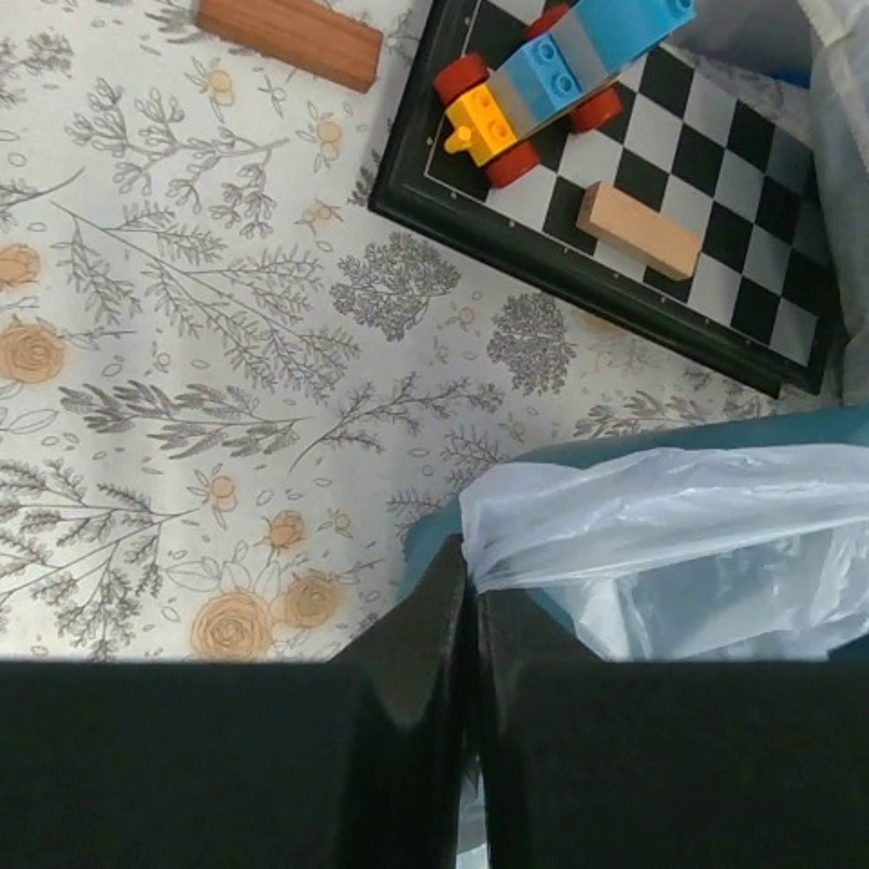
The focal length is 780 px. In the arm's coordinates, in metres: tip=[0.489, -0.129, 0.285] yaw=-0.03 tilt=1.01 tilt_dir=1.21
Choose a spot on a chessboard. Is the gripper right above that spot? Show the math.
Chessboard: pixel (674, 165)
Going straight down, the gripper lands at: (233, 504)
Error right in the image ≈ 0.243 m
Error up in the image ≈ 0.201 m
Image right, in the arm's axes = (cos(yaw), sin(yaw)) = (cos(-0.03), sin(-0.03)) = (1.000, -0.030)
Image up, in the arm's axes = (-sin(yaw), cos(yaw)) = (0.030, 1.000)
Move = error right × image right + error up × image up = 0.243 × (1.000, -0.030) + 0.201 × (0.030, 1.000) = (0.249, 0.194) m
Goal = tip + move = (0.489, -0.129) + (0.249, 0.194) = (0.738, 0.065) m
Distance to move = √(0.249² + 0.194²) = 0.316 m
Lined up (within 0.02 m)? 0.316 ≥ 0.02, so no
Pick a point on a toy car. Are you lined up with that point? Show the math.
Toy car: pixel (549, 82)
Going straight down, the gripper lands at: (233, 504)
Error right in the image ≈ 0.116 m
Error up in the image ≈ 0.193 m
Image right, in the arm's axes = (cos(yaw), sin(yaw)) = (cos(-0.03), sin(-0.03)) = (1.000, -0.030)
Image up, in the arm's axes = (-sin(yaw), cos(yaw)) = (0.030, 1.000)
Move = error right × image right + error up × image up = 0.116 × (1.000, -0.030) + 0.193 × (0.030, 1.000) = (0.122, 0.190) m
Goal = tip + move = (0.489, -0.129) + (0.122, 0.190) = (0.611, 0.061) m
Distance to move = √(0.122² + 0.190²) = 0.226 m
Lined up (within 0.02 m)? 0.226 ≥ 0.02, so no
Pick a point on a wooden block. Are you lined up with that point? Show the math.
Wooden block: pixel (638, 229)
Going straight down, the gripper lands at: (233, 504)
Error right in the image ≈ 0.205 m
Error up in the image ≈ 0.153 m
Image right, in the arm's axes = (cos(yaw), sin(yaw)) = (cos(-0.03), sin(-0.03)) = (1.000, -0.030)
Image up, in the arm's axes = (-sin(yaw), cos(yaw)) = (0.030, 1.000)
Move = error right × image right + error up × image up = 0.205 × (1.000, -0.030) + 0.153 × (0.030, 1.000) = (0.210, 0.147) m
Goal = tip + move = (0.489, -0.129) + (0.210, 0.147) = (0.699, 0.018) m
Distance to move = √(0.210² + 0.147²) = 0.256 m
Lined up (within 0.02 m)? 0.256 ≥ 0.02, so no
